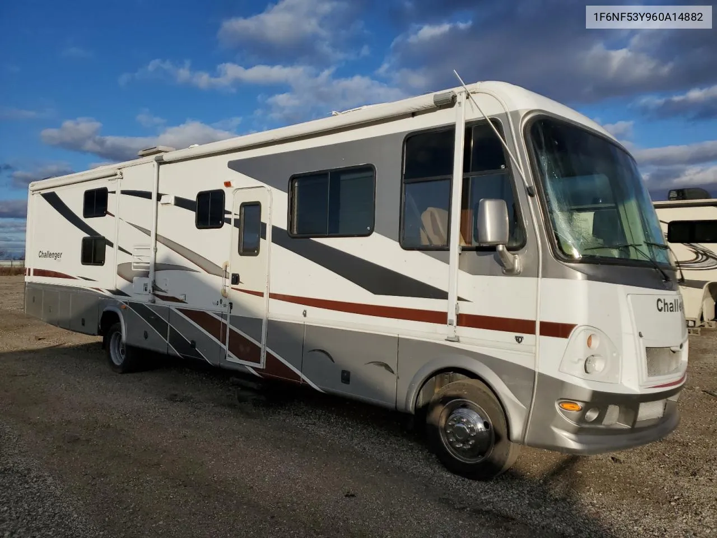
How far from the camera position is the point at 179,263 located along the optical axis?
7.04m

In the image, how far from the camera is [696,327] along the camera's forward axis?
1143 cm

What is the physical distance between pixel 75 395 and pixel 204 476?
3.32 m

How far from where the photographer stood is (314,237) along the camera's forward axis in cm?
549

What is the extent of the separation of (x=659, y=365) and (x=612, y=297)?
0.76 m

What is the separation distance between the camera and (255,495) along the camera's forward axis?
13.6 ft

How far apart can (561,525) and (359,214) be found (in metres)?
2.98

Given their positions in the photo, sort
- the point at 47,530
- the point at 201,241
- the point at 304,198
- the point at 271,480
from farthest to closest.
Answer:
the point at 201,241 > the point at 304,198 > the point at 271,480 > the point at 47,530

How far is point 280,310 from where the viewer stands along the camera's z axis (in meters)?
5.79

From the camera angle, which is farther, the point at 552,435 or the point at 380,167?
the point at 380,167

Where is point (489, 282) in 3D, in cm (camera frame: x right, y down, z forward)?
(100, 11, 427)

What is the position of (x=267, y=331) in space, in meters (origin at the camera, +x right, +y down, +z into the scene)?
(-0.97, 0.66, 5.90)

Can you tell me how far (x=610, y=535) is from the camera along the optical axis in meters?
3.69

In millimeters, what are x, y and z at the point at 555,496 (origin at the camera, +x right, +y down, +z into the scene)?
(1504, 1735, 4238)

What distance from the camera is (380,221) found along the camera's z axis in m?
4.96

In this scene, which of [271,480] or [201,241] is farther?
[201,241]

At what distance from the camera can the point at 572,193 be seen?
167 inches

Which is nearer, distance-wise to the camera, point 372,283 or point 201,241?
point 372,283

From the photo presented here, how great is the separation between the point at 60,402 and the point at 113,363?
1838 mm

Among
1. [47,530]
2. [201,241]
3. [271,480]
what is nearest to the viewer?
[47,530]

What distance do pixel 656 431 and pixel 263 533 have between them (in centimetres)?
297

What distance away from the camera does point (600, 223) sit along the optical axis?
4320mm

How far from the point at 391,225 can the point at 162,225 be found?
381 cm
